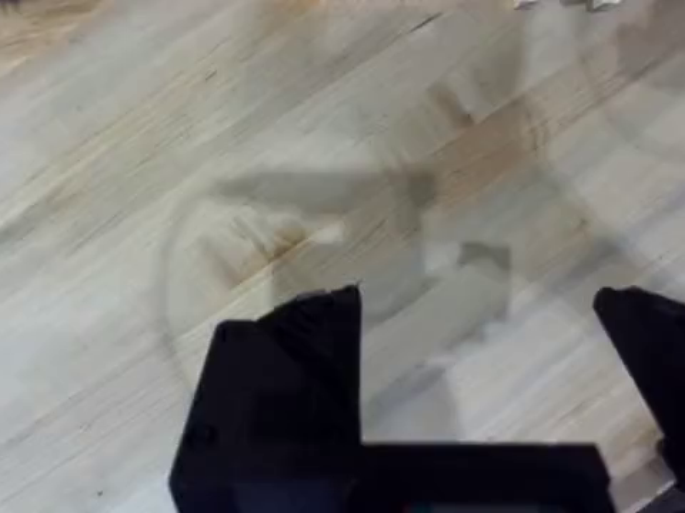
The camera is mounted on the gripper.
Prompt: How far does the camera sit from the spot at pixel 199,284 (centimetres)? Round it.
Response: 42

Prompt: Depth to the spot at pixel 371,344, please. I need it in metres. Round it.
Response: 0.42

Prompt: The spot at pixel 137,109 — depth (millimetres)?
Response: 409

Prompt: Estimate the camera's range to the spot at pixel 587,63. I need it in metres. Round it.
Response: 0.43

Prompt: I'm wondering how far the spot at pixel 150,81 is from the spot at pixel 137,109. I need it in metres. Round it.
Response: 0.02

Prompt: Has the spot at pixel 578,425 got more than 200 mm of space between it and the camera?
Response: Yes

